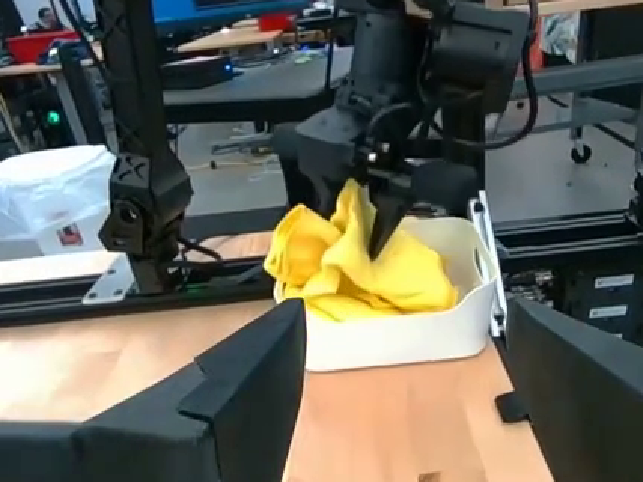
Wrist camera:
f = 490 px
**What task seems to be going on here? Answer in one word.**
Handling

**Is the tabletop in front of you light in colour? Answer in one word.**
Yes

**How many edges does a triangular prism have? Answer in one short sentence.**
A triangular prism has nine edges.

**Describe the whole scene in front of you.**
A black robot arm reaches down to a bunched-up yellow cloth in a white container on a light wooden tabletop. Your own dark gripper fingers show at the bottom of the view. Behind the table are black metal rails and a cluttered workshop with desks and equipment.

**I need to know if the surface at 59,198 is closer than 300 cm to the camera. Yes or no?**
yes

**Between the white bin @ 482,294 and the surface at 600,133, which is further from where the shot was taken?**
the surface at 600,133

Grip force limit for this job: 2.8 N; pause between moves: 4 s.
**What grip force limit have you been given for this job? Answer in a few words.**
2.8 N

